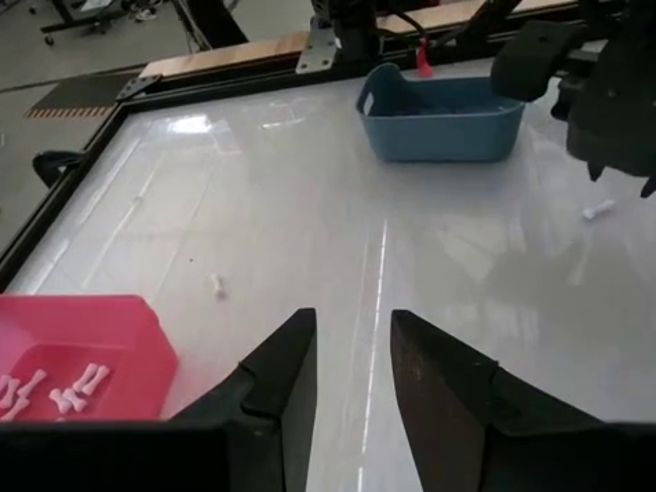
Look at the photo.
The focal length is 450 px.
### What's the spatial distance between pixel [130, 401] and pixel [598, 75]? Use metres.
0.336 metres.

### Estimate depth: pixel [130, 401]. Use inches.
11.4 inches.

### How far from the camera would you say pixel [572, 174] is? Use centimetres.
39.5 centimetres.

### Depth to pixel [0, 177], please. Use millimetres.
2475 millimetres.

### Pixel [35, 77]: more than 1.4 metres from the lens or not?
Yes.

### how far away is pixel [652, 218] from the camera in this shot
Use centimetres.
34.7 centimetres.

